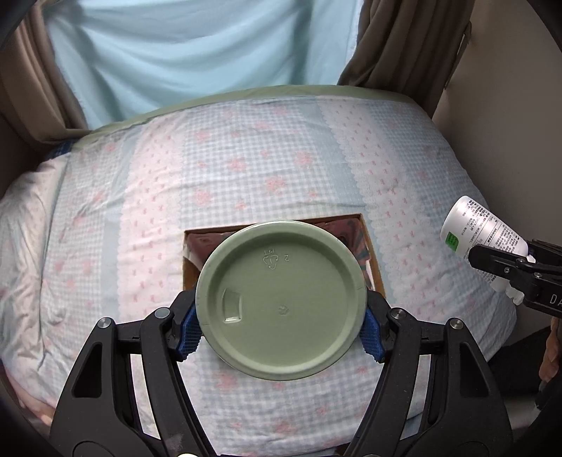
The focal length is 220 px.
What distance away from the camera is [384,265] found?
16.90 inches

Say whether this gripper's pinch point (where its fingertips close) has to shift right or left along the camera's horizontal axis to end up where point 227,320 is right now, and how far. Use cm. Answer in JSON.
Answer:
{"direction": "left", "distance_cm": 2.2}

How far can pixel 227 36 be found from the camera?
608mm

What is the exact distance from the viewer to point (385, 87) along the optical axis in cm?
74.6

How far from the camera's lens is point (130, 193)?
0.471 metres

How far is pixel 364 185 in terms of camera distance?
1.668 ft

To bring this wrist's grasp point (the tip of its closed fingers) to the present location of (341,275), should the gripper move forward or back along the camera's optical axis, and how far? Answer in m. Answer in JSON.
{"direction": "back", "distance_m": 0.049}

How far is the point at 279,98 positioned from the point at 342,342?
708 mm

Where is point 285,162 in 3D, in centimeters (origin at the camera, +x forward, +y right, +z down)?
(52.6, 0.9, -13.0)

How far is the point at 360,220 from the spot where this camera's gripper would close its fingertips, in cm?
28.0

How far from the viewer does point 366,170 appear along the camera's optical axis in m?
0.528

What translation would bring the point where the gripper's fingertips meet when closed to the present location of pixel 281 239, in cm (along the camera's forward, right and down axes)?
(-4.9, 0.0, -2.6)

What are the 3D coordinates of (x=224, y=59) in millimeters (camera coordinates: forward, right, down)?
(705, -237, -642)

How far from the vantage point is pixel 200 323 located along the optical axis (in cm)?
7.5

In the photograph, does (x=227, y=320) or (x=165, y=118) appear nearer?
(x=227, y=320)

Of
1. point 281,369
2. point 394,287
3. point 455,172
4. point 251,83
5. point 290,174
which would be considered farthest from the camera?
point 251,83

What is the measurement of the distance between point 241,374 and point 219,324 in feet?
1.154

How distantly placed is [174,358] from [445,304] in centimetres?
55.9

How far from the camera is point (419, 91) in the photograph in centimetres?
74.4

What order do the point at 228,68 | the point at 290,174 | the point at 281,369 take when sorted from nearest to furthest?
the point at 281,369 → the point at 290,174 → the point at 228,68

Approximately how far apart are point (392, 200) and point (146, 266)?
60.0 cm

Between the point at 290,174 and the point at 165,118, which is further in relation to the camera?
the point at 165,118

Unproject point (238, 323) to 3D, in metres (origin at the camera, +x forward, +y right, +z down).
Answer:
(0.077, -0.017, 0.043)

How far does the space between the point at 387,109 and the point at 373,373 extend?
793 millimetres

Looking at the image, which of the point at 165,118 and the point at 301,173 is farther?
the point at 165,118

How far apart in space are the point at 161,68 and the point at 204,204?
0.699 meters

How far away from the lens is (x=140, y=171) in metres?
0.501
